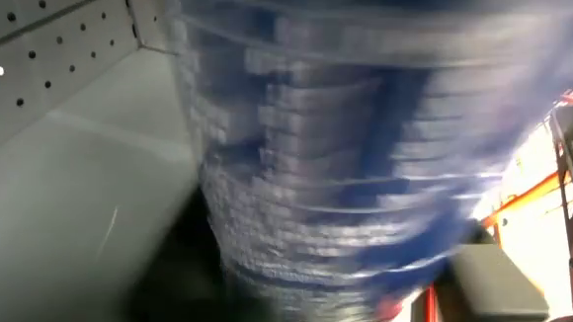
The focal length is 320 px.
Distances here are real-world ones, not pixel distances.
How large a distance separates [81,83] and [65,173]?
98 millimetres

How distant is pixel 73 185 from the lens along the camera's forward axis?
20.7 centimetres

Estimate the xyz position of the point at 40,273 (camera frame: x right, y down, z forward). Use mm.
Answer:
(-125, 57, 167)

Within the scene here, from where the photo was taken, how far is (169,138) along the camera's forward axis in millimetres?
241

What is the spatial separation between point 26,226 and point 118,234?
50mm

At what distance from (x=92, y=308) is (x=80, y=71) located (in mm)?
197

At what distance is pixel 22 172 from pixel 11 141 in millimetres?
35

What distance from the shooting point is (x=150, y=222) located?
194 millimetres

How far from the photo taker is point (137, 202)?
0.662ft

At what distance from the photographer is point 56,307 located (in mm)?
157

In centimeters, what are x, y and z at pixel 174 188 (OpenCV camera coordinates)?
(-7.2, 1.7, 21.2)

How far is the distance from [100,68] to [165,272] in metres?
0.20

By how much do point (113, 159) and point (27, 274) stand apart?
0.271 feet

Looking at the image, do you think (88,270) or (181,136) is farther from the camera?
(181,136)

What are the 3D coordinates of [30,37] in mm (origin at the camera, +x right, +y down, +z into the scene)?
(-178, -86, 229)

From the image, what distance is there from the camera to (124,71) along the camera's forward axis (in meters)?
0.29

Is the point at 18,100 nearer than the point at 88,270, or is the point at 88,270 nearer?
the point at 88,270

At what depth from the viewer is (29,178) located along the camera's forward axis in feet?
0.68

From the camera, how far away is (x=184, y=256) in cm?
18.4

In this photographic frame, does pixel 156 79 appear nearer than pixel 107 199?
No

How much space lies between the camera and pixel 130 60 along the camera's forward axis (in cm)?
30.4
